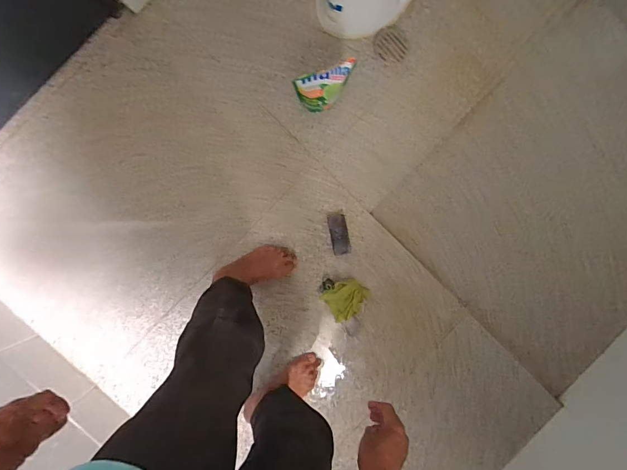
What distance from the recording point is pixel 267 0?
0.975 metres

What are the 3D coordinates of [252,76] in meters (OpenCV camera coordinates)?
(-0.157, -0.416, 0.979)

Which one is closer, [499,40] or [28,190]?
[499,40]

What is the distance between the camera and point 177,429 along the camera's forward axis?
47.4cm

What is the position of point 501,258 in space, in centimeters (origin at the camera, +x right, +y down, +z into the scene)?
(53.1, 6.7, 99.5)

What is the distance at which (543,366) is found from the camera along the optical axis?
1.070 meters

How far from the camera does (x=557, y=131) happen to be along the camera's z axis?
100.5 centimetres

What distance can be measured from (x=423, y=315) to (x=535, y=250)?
393mm

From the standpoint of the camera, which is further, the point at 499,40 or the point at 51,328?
the point at 51,328

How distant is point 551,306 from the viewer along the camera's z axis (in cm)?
105.5

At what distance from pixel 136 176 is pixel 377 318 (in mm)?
744

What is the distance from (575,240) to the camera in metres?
1.021

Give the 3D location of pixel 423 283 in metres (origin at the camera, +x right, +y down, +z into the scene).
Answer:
(0.305, 0.132, 0.987)

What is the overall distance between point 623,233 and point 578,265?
228 mm

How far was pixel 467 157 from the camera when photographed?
1.003 m

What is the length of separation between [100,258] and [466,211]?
1.012m

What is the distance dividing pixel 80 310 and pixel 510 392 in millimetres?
1229

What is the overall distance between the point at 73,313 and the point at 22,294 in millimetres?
143

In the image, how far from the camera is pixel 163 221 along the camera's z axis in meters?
1.002

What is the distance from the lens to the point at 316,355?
3.369ft
